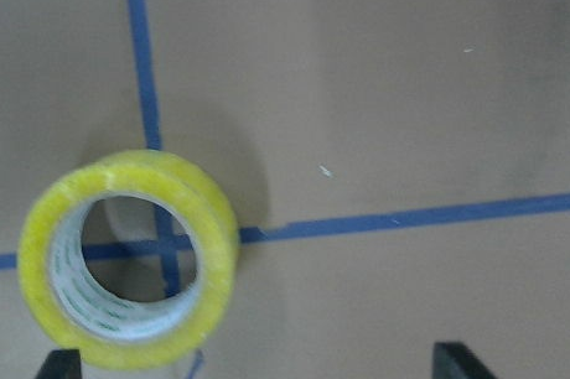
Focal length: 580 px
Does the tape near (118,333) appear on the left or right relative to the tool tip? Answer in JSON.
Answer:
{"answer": "left"}
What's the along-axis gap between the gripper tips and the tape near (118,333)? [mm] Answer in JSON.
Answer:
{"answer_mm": 141}
